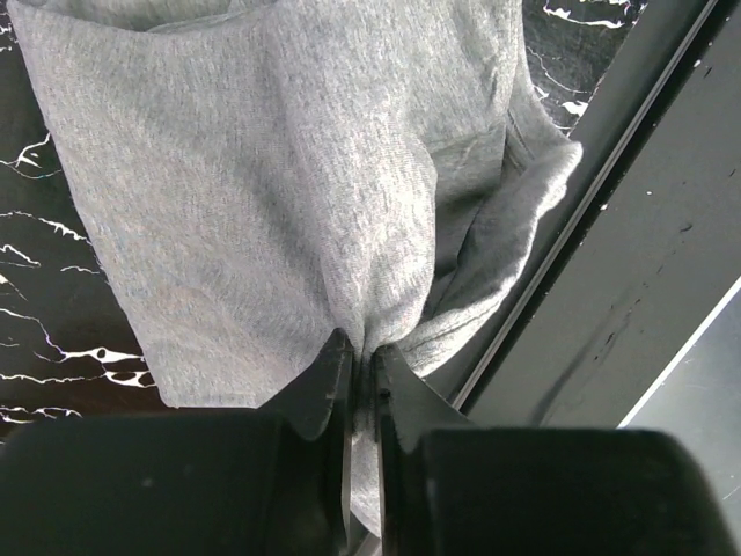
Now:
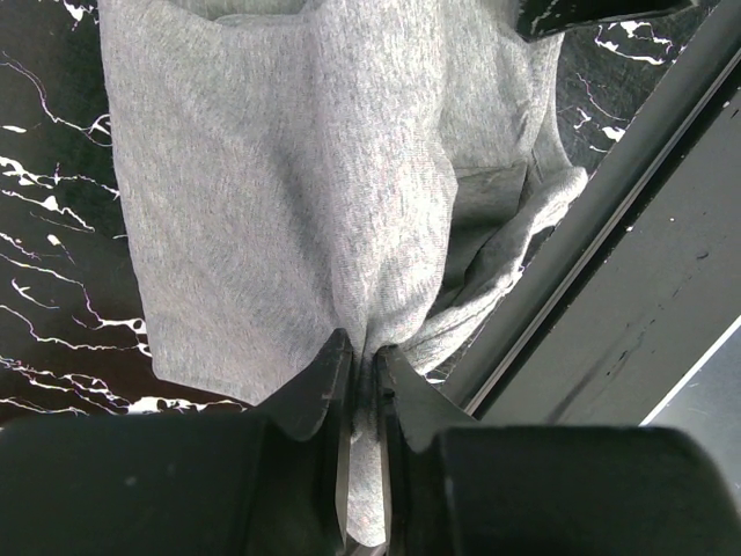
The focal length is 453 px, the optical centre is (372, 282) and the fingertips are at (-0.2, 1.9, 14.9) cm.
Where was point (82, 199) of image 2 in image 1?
[21, 235]
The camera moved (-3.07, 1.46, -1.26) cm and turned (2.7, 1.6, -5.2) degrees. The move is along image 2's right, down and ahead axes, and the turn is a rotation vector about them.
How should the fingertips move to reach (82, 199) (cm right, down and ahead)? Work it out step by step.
Same point in image 1: (21, 235)
Lens distortion: small
With the camera's turn undone = (21, 235) rotated by (-2.7, -1.6, 5.2) degrees = (7, 223)
Disparity in x = 7 - 82 = -75 px
Pixels from centre = 7 - 372 = -365 px
Depth = (focal length · move right - pixels from centre · move ahead) / disparity = (453 · (-3.07) - (-365) · (-1.26)) / (-75) = (-1390.71 - 459.9) / (-75) = -1850.61 / (-75) = 24.7 cm
Right of the camera ≈ -16.0 cm
Down from the camera ≈ -4.6 cm
From the fingertips = (right, down, depth) - fingertips = (-16.0, -4.6, 24.7) - (-0.2, 1.9, 14.9) = (-15.8, -6.5, 9.8) cm
Would the fingertips close on that exact spot? no
